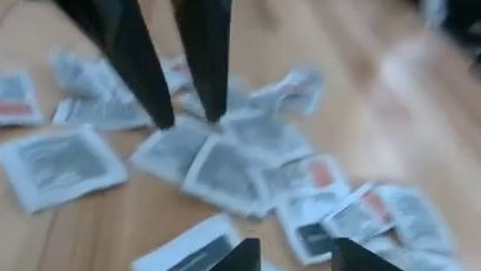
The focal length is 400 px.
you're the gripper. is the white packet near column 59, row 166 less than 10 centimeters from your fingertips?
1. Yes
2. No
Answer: 2
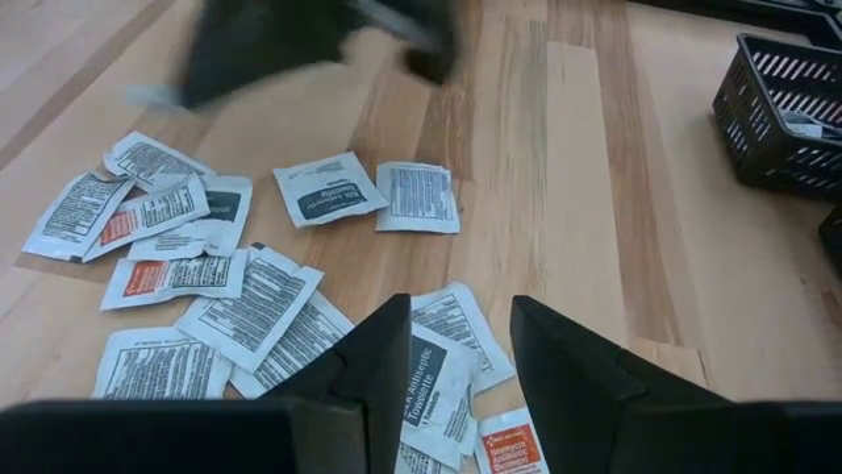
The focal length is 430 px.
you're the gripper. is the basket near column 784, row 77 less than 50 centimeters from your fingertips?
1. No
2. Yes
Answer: 2
